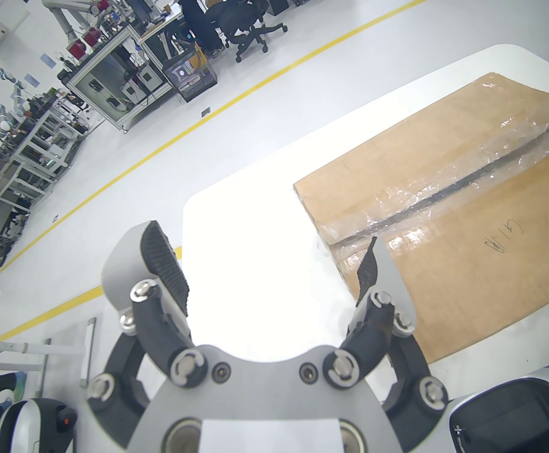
Please verify whether the lens is less than 0.34 meters from the box seen at (436,223).
a. Yes
b. No
Answer:
a
what is distance of pixel (288,252) to the camera
a. 0.20 meters
b. 0.43 meters
Answer:
b
which of pixel (230,19) and pixel (314,212) does the camera see from farther away
a. pixel (314,212)
b. pixel (230,19)
Answer:
b
0.11 meters: is pixel (348,265) farther than that from the camera?
a. No
b. Yes
Answer:
b
